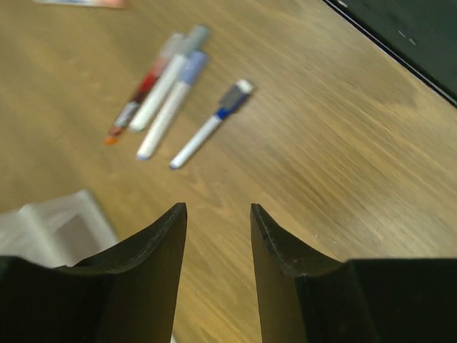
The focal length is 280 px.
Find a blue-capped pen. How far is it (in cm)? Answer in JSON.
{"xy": [240, 92], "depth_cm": 23.3}
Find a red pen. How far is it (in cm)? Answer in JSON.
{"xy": [173, 43], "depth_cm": 25.1}
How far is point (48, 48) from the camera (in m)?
0.323
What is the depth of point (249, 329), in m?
0.287
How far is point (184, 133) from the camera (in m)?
0.274
